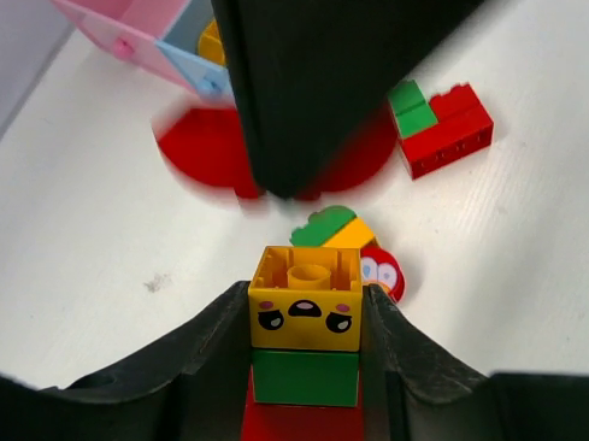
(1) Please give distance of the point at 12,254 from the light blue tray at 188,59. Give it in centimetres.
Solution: 25.1 centimetres
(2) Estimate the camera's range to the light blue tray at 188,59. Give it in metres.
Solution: 0.363 metres
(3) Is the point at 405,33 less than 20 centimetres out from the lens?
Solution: yes
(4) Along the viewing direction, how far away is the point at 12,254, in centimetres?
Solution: 44.6 centimetres
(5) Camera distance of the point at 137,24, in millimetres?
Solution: 497 millimetres
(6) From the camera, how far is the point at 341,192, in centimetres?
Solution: 12.9 centimetres
